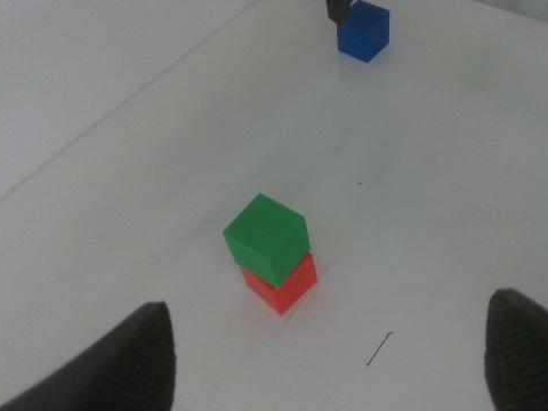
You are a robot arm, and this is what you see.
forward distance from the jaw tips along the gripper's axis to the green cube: 28.3 cm
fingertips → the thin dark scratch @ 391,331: 37.5 cm
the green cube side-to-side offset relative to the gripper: left 4.4 cm
